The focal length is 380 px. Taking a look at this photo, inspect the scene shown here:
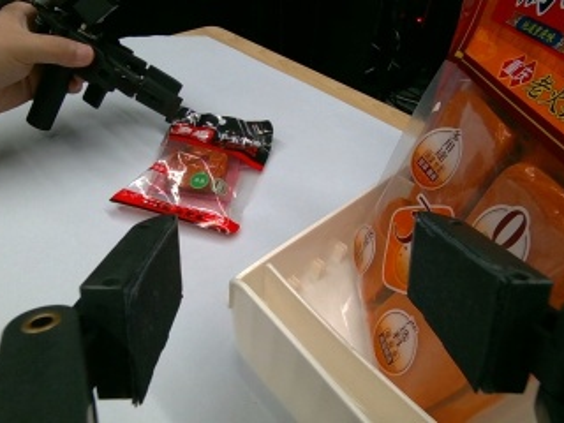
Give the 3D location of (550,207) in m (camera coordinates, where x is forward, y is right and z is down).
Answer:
(0.146, 0.100, -0.002)

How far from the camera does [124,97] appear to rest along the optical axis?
46.0 cm

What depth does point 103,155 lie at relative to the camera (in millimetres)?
374

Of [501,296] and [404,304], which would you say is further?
[404,304]

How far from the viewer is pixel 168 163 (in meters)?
0.339

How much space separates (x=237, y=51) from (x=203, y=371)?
1.618ft

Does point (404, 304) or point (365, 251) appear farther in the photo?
point (365, 251)

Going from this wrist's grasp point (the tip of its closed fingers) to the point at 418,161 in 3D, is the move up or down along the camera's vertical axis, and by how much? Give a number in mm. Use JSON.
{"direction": "up", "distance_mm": 36}

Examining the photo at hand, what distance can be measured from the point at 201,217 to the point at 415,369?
191 millimetres

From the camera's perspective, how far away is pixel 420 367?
194 mm

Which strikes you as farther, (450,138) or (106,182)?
(106,182)

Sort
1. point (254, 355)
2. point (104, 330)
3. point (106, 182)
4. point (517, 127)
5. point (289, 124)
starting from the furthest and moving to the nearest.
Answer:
point (289, 124) > point (106, 182) > point (254, 355) > point (517, 127) > point (104, 330)

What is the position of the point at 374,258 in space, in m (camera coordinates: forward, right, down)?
(0.246, 0.058, 0.030)

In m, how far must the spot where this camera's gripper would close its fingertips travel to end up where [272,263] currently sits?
0.126

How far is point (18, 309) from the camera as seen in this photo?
248 millimetres

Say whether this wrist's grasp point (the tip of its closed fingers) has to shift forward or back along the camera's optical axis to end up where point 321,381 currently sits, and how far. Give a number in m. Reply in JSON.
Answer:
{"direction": "forward", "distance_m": 0.038}

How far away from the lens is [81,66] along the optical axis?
0.334 metres

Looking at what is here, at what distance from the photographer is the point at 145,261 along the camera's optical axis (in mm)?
74

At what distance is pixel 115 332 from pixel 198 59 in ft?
1.830

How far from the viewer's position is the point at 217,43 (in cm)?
60.2

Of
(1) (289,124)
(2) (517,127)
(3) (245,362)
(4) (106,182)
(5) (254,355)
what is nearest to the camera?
(2) (517,127)

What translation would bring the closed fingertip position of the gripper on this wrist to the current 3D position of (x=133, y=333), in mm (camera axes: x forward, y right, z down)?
(-45, -30, 15)

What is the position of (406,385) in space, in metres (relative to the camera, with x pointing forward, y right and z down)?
(0.199, 0.064, 0.089)

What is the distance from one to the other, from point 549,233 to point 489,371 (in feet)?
0.310

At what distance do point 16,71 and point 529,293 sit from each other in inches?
15.20

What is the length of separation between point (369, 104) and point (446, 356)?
399mm

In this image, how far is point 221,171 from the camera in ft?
1.128
